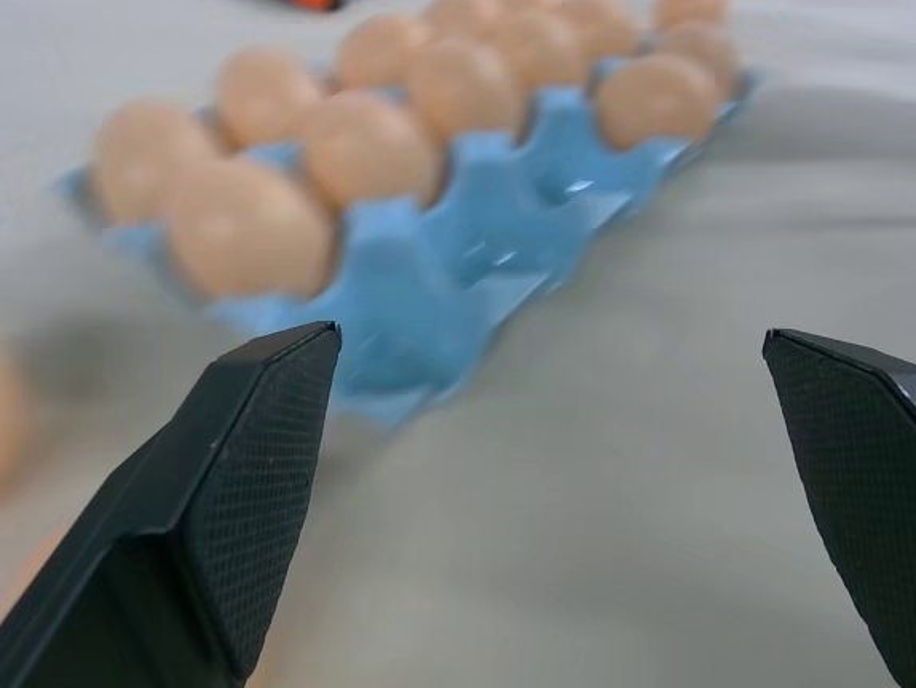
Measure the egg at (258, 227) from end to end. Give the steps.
Real size ~ 4.9 cm
Edges: (166, 227), (332, 227)
Size in pixels = 332 - 166 = 166 px
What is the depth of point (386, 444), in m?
0.164
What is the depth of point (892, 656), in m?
0.069
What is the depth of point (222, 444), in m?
0.063
